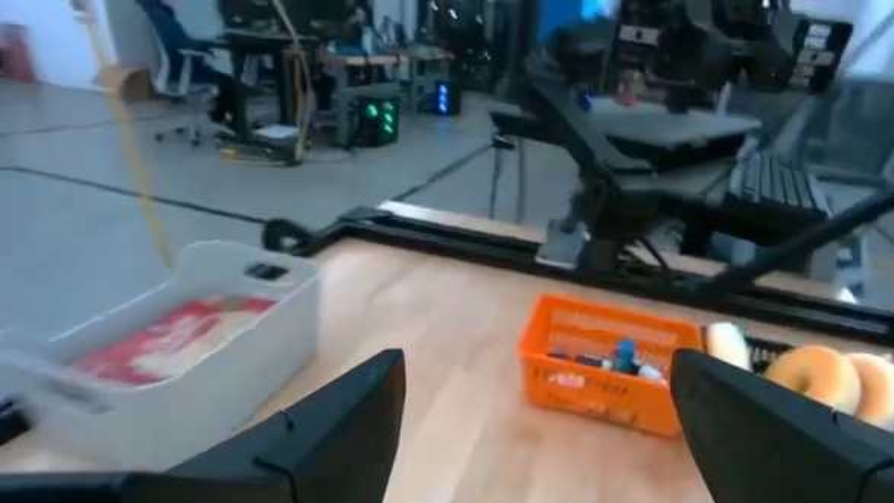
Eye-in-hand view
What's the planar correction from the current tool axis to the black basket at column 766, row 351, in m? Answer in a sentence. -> To center the black basket at column 766, row 351 on the tool axis, the gripper moves 0.243 m to the right and 0.162 m down.
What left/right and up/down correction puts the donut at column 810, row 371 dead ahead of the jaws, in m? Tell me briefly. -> Approximately 0.248 m to the right and 0.150 m down.
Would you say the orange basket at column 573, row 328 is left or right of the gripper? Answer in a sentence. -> Pretty sure it's right.
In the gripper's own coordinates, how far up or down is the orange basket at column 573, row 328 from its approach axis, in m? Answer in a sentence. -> The up/down move of the end effector in its own frame that lines it up with the orange basket at column 573, row 328 is 0.156 m down.
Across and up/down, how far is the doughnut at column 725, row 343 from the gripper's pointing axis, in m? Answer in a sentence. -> In the end effector's frame, pointing the fingers straight at the doughnut at column 725, row 343 calls for a shift of 0.177 m to the right and 0.128 m down.
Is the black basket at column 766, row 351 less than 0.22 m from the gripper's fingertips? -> No
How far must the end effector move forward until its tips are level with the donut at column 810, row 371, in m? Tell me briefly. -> Around 0.251 m forward.
